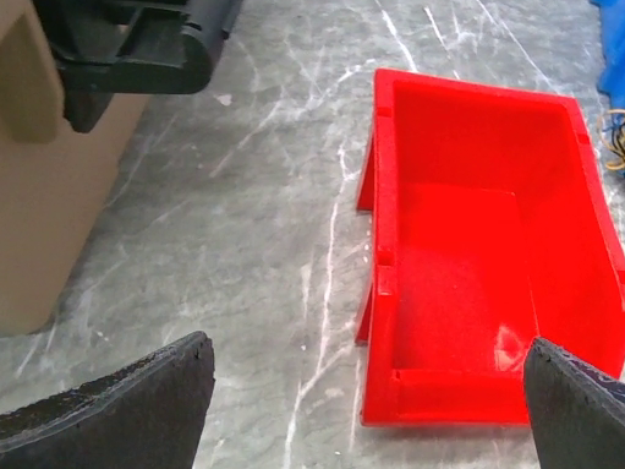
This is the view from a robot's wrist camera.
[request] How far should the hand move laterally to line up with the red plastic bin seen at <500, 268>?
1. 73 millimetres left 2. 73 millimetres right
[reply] 2
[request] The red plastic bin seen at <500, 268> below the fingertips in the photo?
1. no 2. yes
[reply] 1
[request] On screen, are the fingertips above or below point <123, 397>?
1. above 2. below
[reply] 1
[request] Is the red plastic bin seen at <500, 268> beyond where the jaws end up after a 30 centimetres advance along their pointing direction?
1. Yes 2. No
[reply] 2
